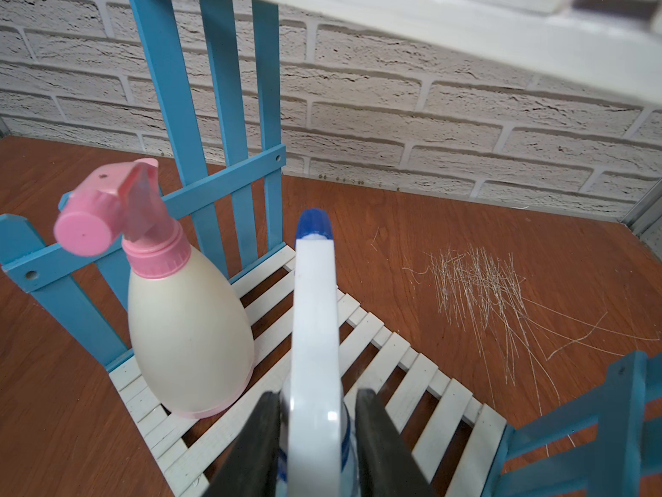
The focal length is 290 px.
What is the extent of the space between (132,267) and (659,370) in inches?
11.14

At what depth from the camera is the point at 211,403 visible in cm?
23.1

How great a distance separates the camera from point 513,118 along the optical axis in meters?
0.45

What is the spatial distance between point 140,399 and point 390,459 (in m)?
0.26

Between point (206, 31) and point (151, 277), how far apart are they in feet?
0.51

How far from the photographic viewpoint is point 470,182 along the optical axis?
52.9cm

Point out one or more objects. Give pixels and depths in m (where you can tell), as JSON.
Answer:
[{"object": "cream-white bottle", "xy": [186, 338], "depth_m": 0.186}, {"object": "clear bottle", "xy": [349, 482]}]

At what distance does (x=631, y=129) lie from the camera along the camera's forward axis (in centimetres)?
45.1

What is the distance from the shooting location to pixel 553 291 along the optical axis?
0.39 metres

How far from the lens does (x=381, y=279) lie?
1.237 feet

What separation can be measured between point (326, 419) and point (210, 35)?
8.91 inches

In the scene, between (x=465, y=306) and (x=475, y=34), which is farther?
(x=465, y=306)

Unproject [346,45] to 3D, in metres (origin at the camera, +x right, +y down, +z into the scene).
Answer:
(0.021, -0.270, 0.407)

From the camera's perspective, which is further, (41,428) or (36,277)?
(41,428)

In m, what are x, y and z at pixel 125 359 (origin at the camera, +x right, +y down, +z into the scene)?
(-0.188, 0.094, 0.256)

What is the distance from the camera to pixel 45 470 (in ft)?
0.71

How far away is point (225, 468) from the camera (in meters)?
0.06

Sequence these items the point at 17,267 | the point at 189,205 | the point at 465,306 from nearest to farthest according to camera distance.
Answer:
the point at 17,267 → the point at 189,205 → the point at 465,306
